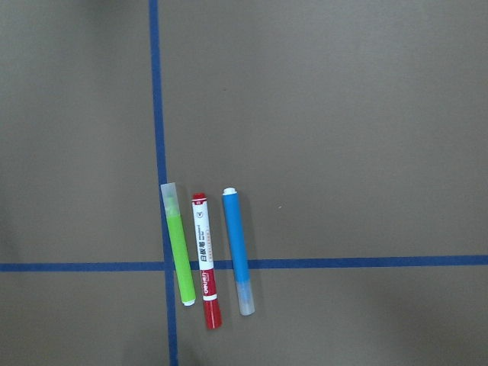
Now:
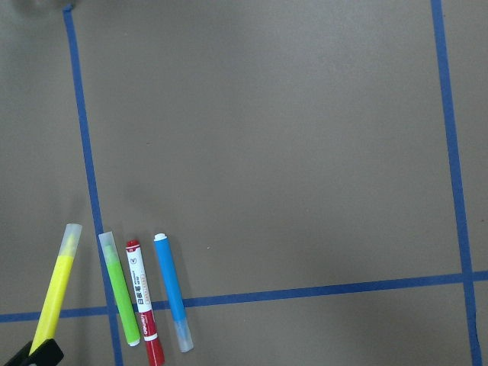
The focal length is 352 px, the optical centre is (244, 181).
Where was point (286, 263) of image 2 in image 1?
[363, 230]
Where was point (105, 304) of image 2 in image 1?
[162, 259]
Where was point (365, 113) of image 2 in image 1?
[466, 75]
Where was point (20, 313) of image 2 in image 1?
[70, 262]
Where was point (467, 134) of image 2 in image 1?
out of view
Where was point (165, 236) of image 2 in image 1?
[234, 191]
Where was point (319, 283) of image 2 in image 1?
[398, 253]
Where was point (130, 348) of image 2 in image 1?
[184, 308]
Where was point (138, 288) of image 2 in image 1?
[202, 244]
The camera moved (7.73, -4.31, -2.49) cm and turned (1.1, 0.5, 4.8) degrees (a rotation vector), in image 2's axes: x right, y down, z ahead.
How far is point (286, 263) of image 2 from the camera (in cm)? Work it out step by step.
In image 1: (363, 230)
Lens distortion: small
Without the rotation = (363, 230) rotated by (-1.1, -0.5, -4.8) degrees = (364, 227)
Disparity in x = 364 − 286 = 78 px
Pixels from centre = 364 − 244 = 120 px
Depth = (focal length × move right − pixels from centre × move ahead) ÷ disparity = (352 × 7.73 − 120 × (-2.49)) ÷ 78 = (2720.96 − (-298.8)) ÷ 78 = 3019.76 ÷ 78 = 38.7 cm
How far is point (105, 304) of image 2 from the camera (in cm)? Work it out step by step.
In image 1: (162, 259)
Lens distortion: small
Without the rotation = (162, 259) rotated by (-1.1, -0.5, -4.8) degrees = (166, 273)
Disparity in x = 166 − 105 = 61 px
Pixels from centre = 166 − 244 = -78 px
Depth = (focal length × move right − pixels from centre × move ahead) ÷ disparity = (352 × 7.73 − (-78) × (-2.49)) ÷ 61 = (2720.96 − 194.22) ÷ 61 = 2526.74 ÷ 61 = 41.4 cm
